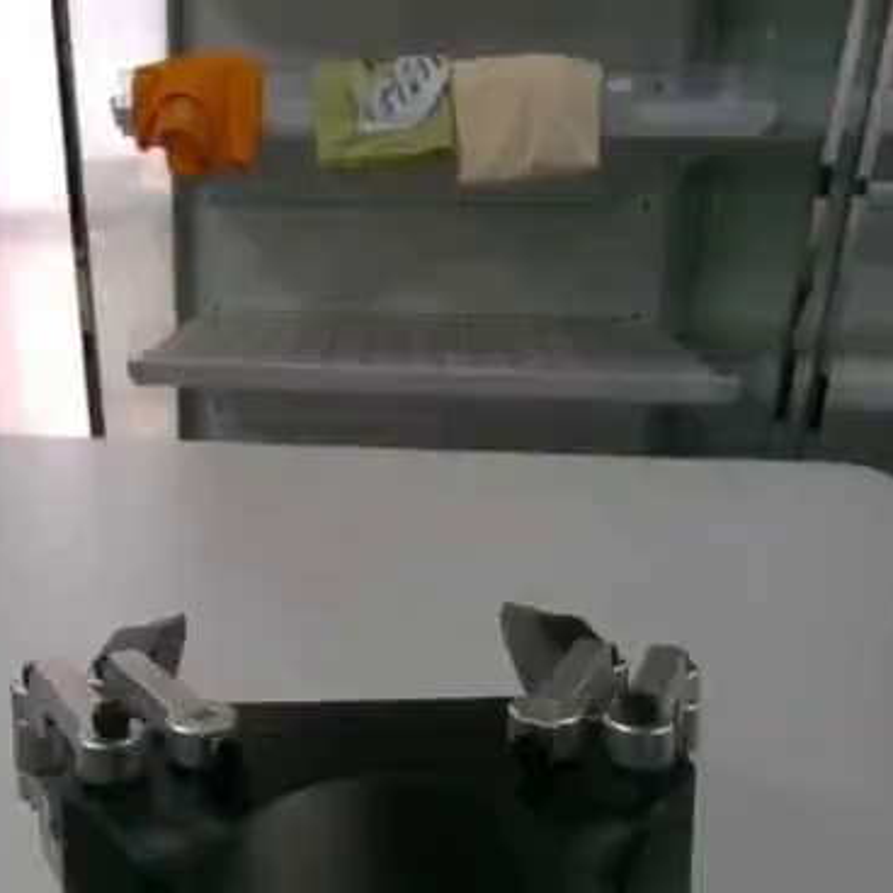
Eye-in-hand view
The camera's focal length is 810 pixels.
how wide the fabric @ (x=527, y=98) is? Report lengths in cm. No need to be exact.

19 centimeters.

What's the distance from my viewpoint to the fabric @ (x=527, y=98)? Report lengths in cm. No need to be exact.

106 centimeters.

